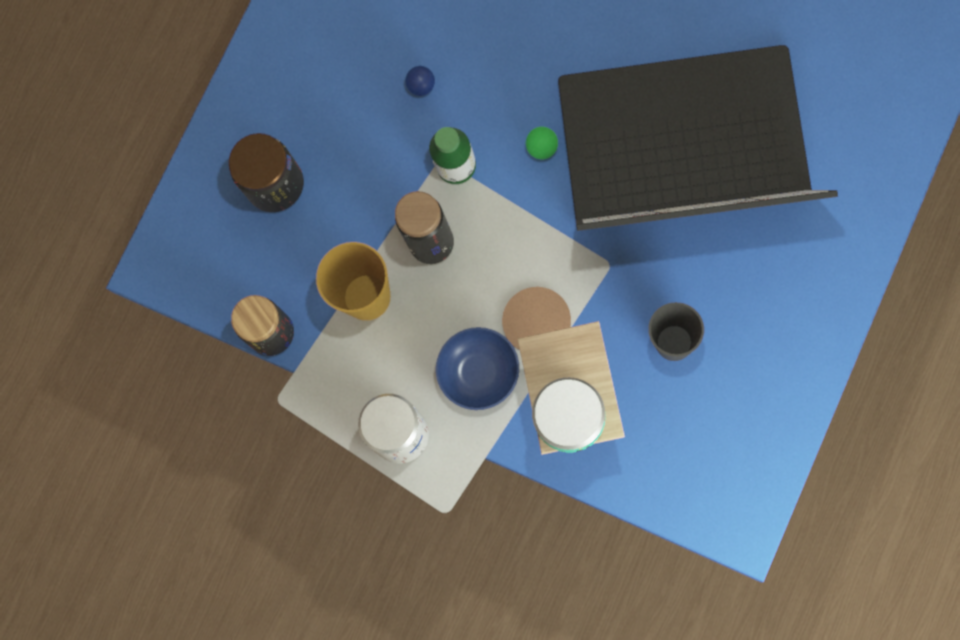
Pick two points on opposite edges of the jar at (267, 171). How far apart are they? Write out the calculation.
Real size ~ 7.8 cm
Opposite edges: (241, 190), (290, 155)
Apparent size = sqrt((290 - 241)**2 + (190 - 155)**2) = 60 px
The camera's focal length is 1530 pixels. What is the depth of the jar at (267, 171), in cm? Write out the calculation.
Depth = focal length * real size / apparent size = 1530 * 7.8 / 60 = 198.9 cm
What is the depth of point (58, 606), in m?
2.684
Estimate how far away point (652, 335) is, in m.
1.892
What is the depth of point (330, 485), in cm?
268.3
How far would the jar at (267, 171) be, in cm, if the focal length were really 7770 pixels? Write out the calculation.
Depth = focal length * real size / apparent size = 7770 * 7.8 / 60 = 1010.1 cm
